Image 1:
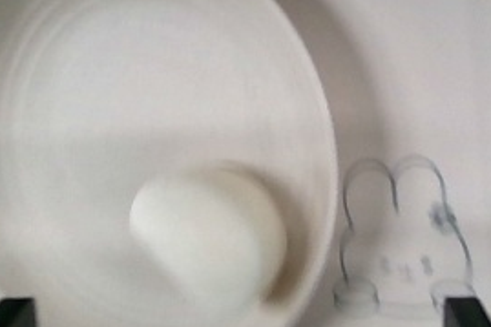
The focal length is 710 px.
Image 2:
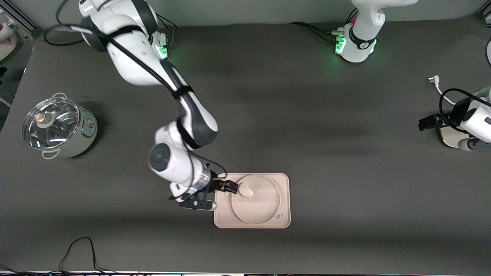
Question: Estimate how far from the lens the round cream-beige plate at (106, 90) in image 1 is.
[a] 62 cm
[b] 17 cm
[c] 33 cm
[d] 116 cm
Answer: c

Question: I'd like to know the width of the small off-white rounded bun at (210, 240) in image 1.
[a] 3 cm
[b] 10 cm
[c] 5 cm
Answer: c

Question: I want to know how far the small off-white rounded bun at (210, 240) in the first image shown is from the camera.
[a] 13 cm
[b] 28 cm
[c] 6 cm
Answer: b

